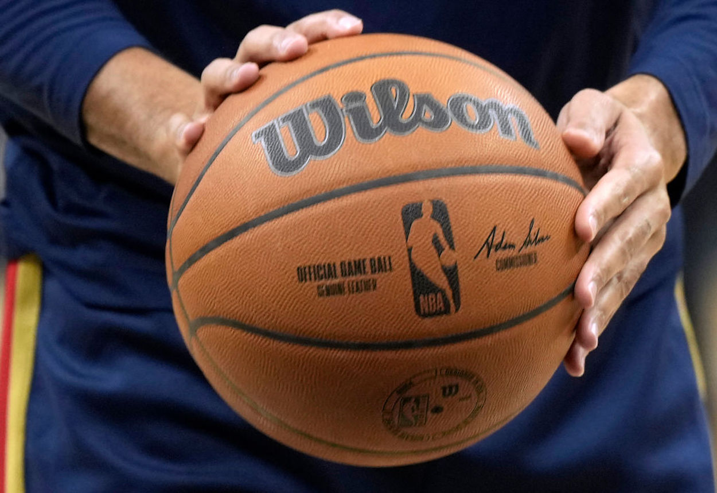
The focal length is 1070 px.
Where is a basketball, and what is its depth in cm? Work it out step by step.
Location: (378, 249)
Edge pixels: (331, 458), (421, 38)
Span in the image = sqrt((421 - 331)^2 + (458 - 38)^2) = 430 px
True span: about 24.0 cm
Distance = focal length * true span / span in the image = 1070 * 24.0 / 430 = 59.7 cm
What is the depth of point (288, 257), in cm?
57.9
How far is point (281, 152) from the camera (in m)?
0.59
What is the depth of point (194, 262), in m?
0.62
